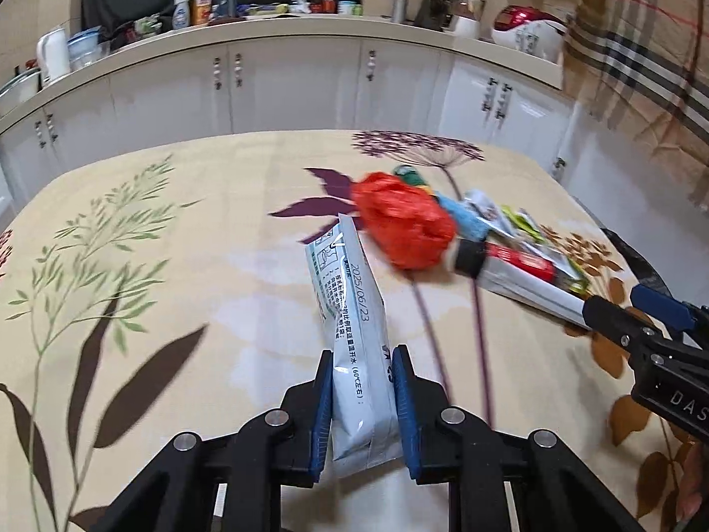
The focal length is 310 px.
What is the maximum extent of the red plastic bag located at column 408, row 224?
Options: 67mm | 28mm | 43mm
67mm
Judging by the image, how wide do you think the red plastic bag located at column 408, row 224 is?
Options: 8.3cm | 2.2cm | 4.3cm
4.3cm
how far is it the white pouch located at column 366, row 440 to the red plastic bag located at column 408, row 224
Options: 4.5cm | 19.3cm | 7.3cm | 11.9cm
11.9cm
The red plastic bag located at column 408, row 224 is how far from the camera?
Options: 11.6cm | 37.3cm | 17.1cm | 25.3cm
17.1cm
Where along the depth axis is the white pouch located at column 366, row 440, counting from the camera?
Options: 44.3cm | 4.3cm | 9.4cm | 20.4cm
9.4cm
